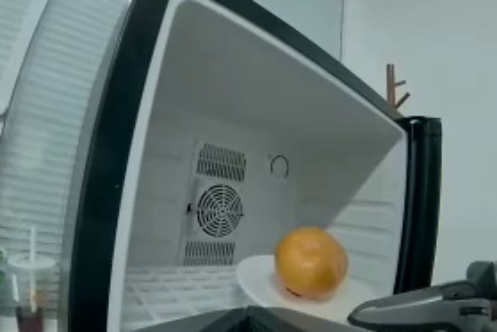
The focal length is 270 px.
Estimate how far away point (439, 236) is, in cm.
89.1
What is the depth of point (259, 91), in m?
0.289
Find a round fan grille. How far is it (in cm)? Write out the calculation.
Location: (216, 207)
Opposite edges: (219, 184), (219, 238)
Size in the image = 238 - 184 = 54 px
Actual size ~ 8.3 cm
Distance from the camera = focal length * actual size / size in the image = 270 * 8.3 / 54 = 41.5 cm
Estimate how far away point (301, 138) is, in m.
0.436
